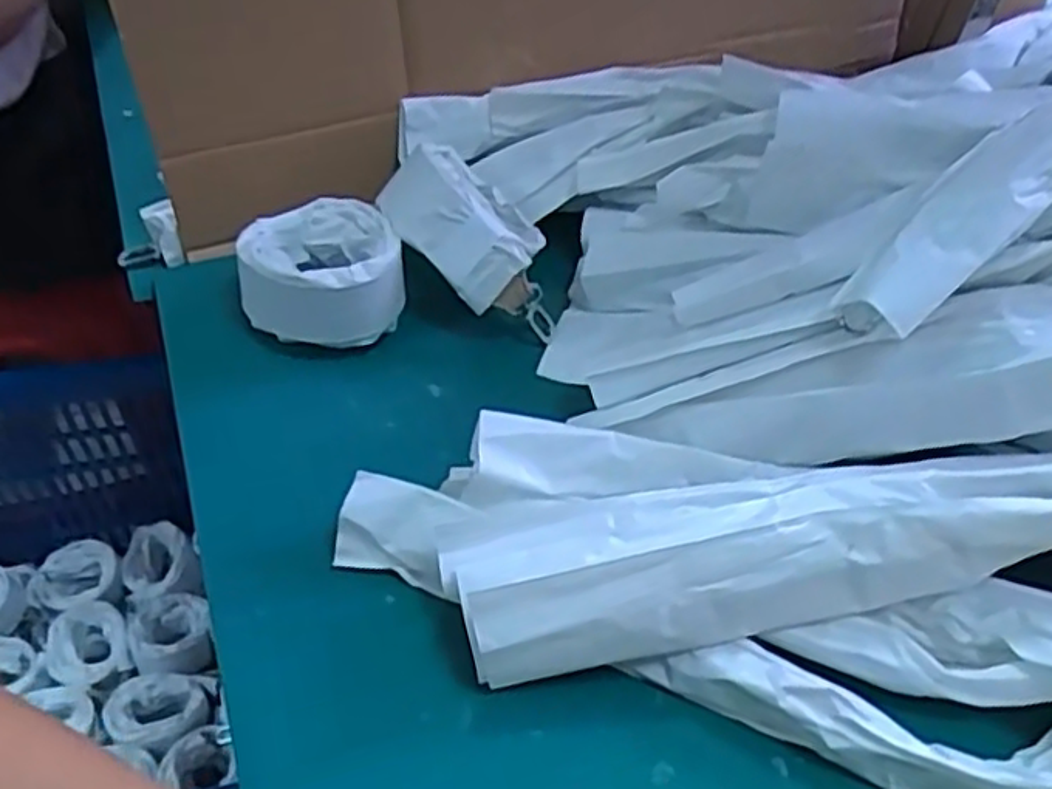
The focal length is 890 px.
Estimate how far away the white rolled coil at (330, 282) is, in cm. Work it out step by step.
Edges: (237, 271), (403, 271)
True size ≈ 9.9 cm
Size in the image = 403 − 237 = 166 px
Distance = focal length × true size ÷ size in the image = 890 × 9.9 ÷ 166 = 53.1 cm
